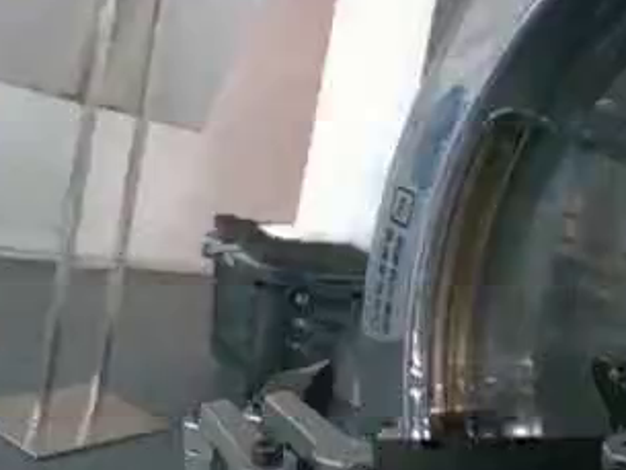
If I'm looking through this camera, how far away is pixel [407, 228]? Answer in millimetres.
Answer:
408 mm
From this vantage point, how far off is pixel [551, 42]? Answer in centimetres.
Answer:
35.1 cm
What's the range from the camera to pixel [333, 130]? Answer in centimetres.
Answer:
214.9 cm
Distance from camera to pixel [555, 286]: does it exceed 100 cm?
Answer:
Nope
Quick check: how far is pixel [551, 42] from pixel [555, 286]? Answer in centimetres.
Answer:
14.6 cm
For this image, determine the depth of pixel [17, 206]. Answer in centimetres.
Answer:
327.4 cm
